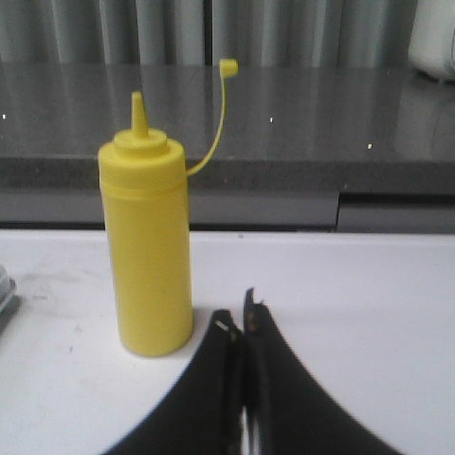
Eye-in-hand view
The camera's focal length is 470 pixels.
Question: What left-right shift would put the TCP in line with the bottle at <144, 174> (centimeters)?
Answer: left 6.5 cm

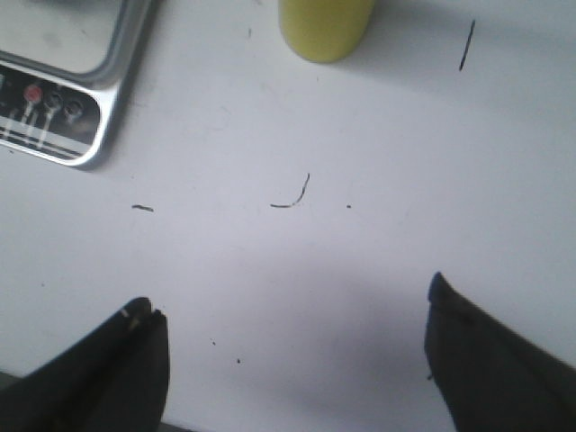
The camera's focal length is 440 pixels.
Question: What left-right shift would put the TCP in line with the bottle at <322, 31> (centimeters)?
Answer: right 1.9 cm

